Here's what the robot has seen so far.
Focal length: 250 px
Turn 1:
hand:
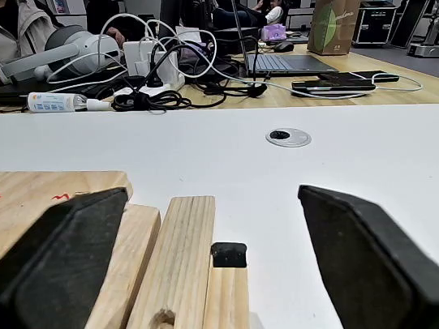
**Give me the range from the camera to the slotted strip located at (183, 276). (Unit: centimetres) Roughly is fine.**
14 centimetres.

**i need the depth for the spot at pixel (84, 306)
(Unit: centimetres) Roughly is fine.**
7 centimetres.

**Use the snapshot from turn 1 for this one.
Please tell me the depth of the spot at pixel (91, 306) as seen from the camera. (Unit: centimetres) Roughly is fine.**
7 centimetres.

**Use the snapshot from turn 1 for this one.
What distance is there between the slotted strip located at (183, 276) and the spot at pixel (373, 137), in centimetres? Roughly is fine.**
31 centimetres.

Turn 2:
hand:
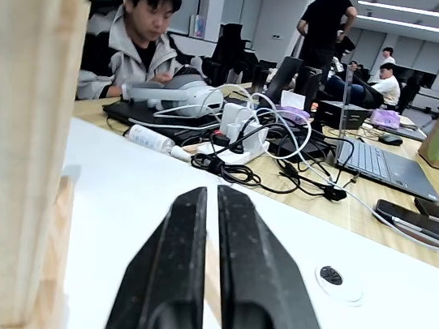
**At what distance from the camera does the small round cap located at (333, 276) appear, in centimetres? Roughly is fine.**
30 centimetres.

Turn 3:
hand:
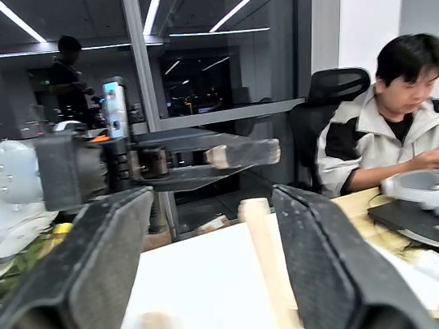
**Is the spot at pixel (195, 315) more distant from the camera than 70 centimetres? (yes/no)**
No.

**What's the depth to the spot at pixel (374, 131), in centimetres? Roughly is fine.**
97 centimetres.

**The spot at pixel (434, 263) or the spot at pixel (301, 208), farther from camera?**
The spot at pixel (434, 263).

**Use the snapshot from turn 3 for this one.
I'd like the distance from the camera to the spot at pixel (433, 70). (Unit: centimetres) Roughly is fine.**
83 centimetres.

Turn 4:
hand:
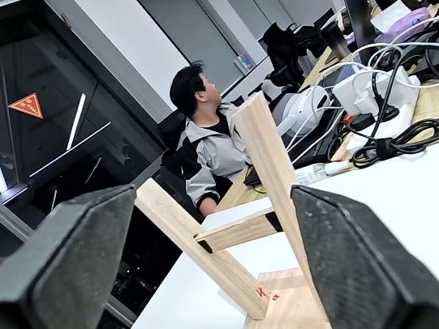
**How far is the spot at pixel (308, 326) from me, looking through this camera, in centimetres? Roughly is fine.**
24 centimetres.

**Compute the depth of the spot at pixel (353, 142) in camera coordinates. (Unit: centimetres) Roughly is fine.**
48 centimetres.

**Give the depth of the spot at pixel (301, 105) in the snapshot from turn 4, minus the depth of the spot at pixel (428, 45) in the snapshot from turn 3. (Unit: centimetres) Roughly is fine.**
-19 centimetres.

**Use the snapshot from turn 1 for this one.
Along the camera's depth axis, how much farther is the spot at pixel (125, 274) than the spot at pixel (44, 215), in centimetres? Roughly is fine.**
8 centimetres.

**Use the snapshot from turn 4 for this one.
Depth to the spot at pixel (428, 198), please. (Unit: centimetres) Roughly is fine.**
30 centimetres.

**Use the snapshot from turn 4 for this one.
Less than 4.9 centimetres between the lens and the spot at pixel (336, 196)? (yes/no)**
No.

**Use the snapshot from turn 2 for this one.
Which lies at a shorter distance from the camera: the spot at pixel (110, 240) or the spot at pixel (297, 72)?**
The spot at pixel (110, 240).

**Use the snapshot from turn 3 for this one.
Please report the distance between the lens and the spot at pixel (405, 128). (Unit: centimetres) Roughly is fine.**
100 centimetres.

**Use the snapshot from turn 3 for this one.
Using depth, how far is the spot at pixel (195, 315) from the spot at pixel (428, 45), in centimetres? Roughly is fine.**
103 centimetres.

